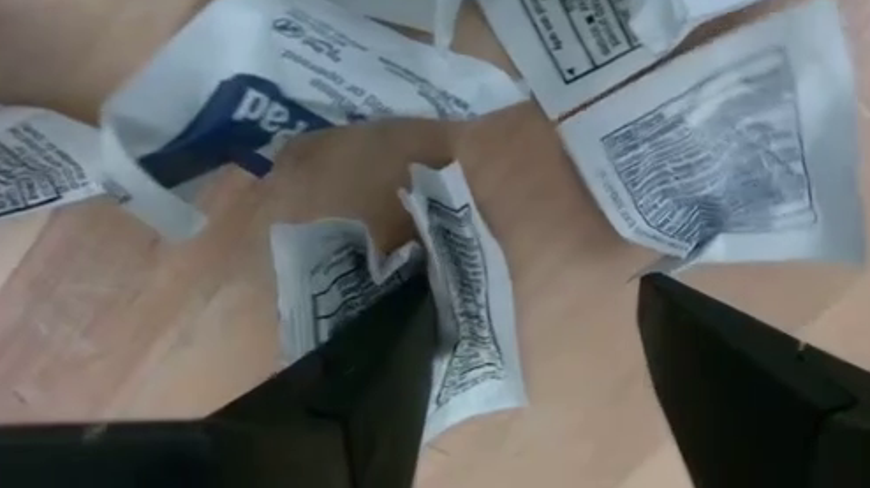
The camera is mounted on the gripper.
Q1. Were the wrist camera rolled upside down about its lens axis, would the white paper packet at column 714, row 150 show up to the left or right of the small white packet at column 9, row 154?
A1. left

Q2. Pushing the small white packet at column 9, row 154 away from the white paper packet at column 714, row 150: left or right, camera view?
A2. left

